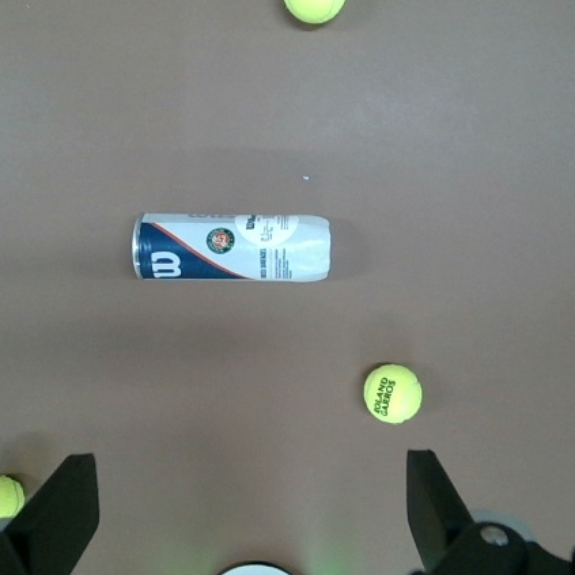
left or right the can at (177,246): left
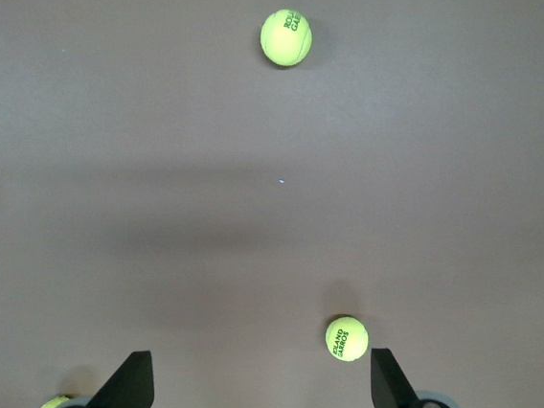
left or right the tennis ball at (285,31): right
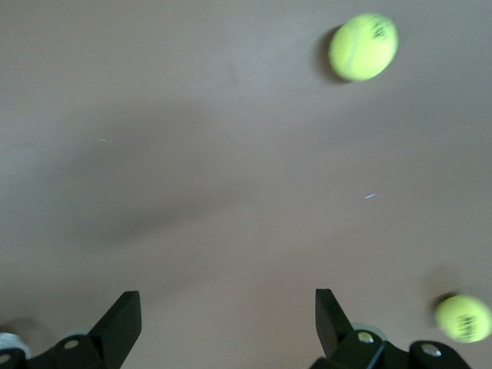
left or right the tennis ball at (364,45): right
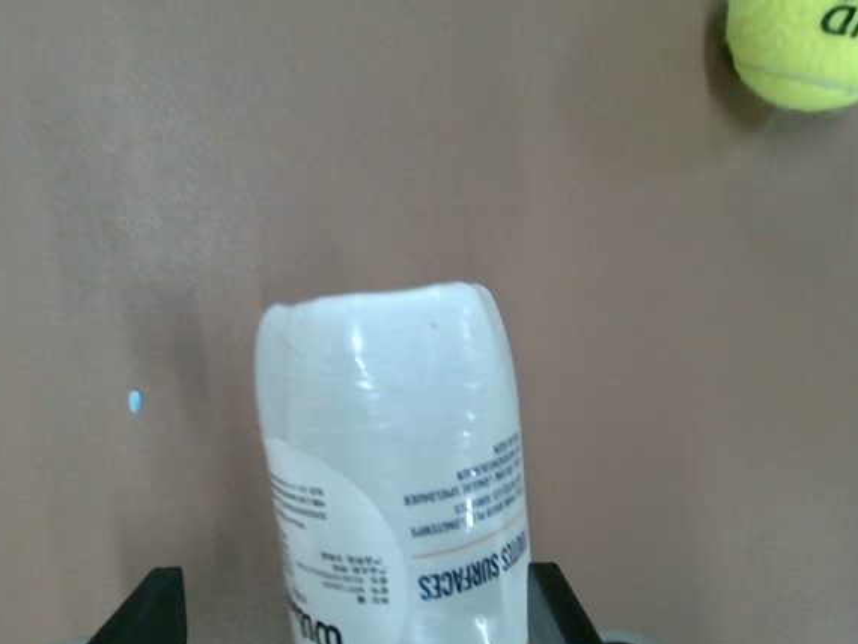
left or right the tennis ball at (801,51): right
